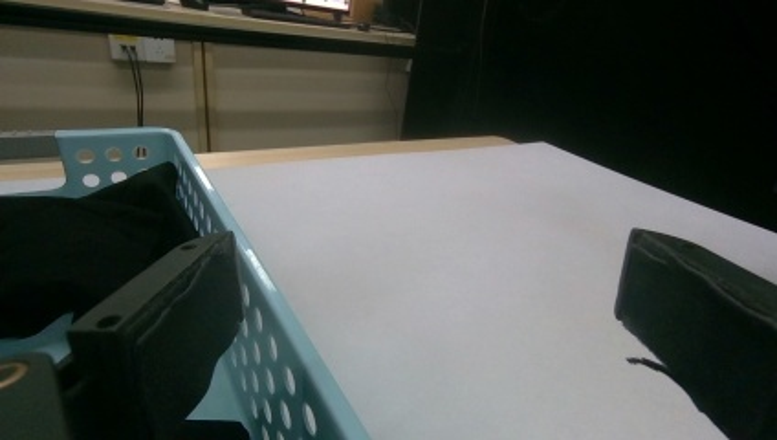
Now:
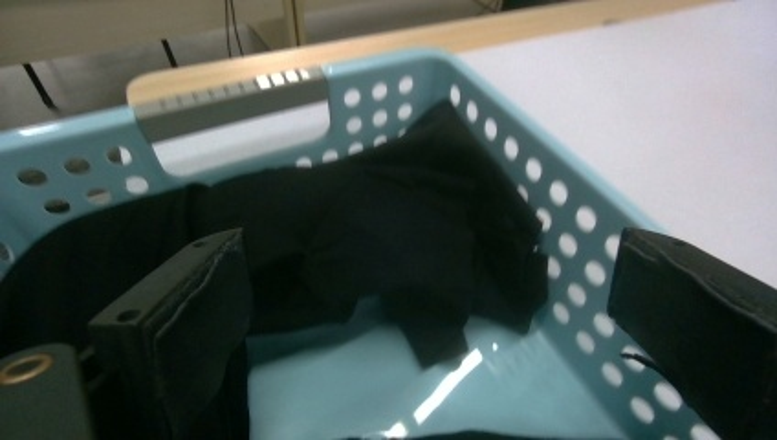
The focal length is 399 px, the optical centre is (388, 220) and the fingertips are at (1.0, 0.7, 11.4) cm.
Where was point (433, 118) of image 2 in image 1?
[146, 172]
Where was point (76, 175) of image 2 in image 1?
out of view
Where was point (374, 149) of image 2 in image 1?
[95, 192]
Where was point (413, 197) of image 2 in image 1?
[103, 223]
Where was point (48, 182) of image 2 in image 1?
out of view
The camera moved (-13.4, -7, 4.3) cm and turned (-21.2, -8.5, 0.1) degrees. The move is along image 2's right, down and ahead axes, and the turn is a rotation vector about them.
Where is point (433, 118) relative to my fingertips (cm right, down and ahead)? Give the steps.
In image 1: (146, 172)
Lens distortion: small
Without the rotation = (146, 172) rotated by (21.2, 8.5, -0.1) degrees = (198, 18)
Shift in x = 198 - 433 = -235 px
Pixels from centre = 198 - 388 = -190 px
Depth = (focal length × move right - pixels from centre × move ahead) / shift = (399 × (-13.4) - (-190) × 4.3) / (-235) = (-5346.6 - (-817)) / (-235) = -4529.6 / (-235) = 19.3 cm
Right of the camera = (x - centre x) × depth / focal length = (433 - 388) × 19.3 / 399 = 2.2 cm
Down from the camera = (y - centre y) × depth / focal length = (118 - 220) × 19.3 / 399 = -4.9 cm
From the fingertips = (right, down, depth) - fingertips = (2.2, -4.9, 19.3) - (1.0, 0.7, 11.4) = (1.2, -5.6, 7.9) cm
Would closing now pinch that exact spot? no
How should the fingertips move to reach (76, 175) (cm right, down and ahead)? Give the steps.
In image 1: out of view, so can't triangulate
Estimated depth ≈ 15.8 cm
Right of the camera = (x - centre x) × depth / focal length = (76 - 388) × 15.8 / 399 = -12.4 cm
Down from the camera = (y - centre y) × depth / focal length = (175 - 220) × 15.8 / 399 = -1.8 cm
From the fingertips = (right, down, depth) - fingertips = (-12.4, -1.8, 15.8) - (1.0, 0.7, 11.4) = (-13.4, -2.5, 4.4) cm
Would closing now pinch that exact spot? no
